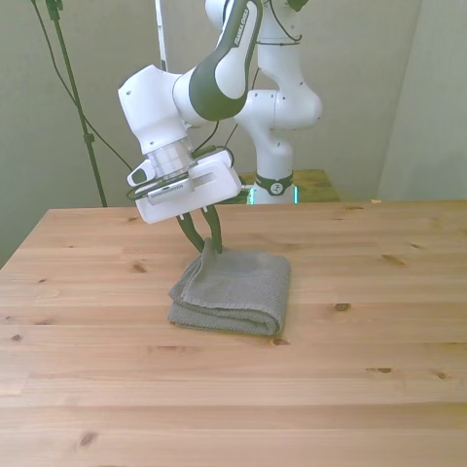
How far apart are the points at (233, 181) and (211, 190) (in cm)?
4.3
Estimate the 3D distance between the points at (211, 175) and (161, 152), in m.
0.094
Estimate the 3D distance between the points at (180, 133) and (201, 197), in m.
0.116
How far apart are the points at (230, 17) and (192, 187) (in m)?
0.290
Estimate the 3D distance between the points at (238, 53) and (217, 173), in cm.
19.8
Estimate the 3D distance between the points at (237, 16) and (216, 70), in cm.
12.3
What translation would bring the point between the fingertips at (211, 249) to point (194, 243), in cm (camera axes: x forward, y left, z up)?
-0.9, 3.4, 1.2
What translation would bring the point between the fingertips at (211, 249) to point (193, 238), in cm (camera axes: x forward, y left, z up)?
-1.3, 3.5, 2.1
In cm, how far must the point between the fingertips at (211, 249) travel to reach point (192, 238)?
4.4
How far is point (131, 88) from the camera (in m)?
0.618
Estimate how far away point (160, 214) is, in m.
0.725
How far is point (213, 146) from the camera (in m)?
0.660
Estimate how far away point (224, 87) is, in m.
0.597
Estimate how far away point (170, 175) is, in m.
0.675
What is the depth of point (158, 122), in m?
0.632
